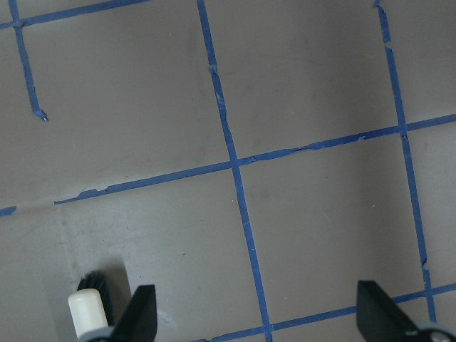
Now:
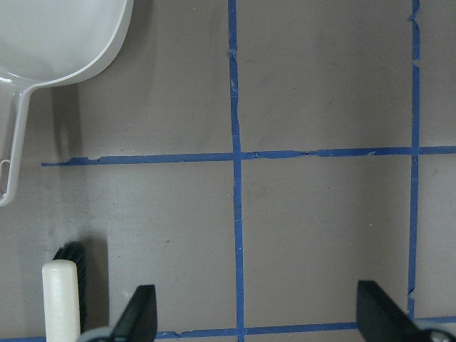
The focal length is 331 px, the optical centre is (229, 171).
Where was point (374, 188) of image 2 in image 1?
[370, 170]
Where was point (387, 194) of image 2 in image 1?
[384, 174]
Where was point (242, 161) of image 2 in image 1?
[240, 167]
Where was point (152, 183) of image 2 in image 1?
[160, 202]
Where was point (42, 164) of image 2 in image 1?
[54, 202]
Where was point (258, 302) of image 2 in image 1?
[279, 298]
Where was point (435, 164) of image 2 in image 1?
[424, 137]
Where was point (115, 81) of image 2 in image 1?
[108, 114]
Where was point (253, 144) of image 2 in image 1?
[247, 149]
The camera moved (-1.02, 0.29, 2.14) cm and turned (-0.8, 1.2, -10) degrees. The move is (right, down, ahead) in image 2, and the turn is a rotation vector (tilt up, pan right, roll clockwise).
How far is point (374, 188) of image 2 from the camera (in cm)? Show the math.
In image 1: (370, 170)
Lens distortion: small
Corrected for the turn = (370, 170) rotated by (0.8, -1.2, 10) degrees = (360, 189)
Disparity in x = 360 − 374 = -14 px
Pixels from centre = 360 − 229 = 131 px
Depth = (focal length × move right − pixels from centre × move ahead) ÷ disparity = (331 × (-1.02) − 131 × 2.14) ÷ (-14) = (-337.62 − 280.34) ÷ (-14) = -617.96 ÷ (-14) = 44.1 cm
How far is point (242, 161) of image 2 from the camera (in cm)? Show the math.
In image 1: (240, 167)
Lens distortion: small
Corrected for the turn = (240, 167) rotated by (0.8, -1.2, 10) degrees = (234, 164)
Disparity in x = 234 − 242 = -8 px, too small to triangulate
Depth by eye ≈ 43.2 cm
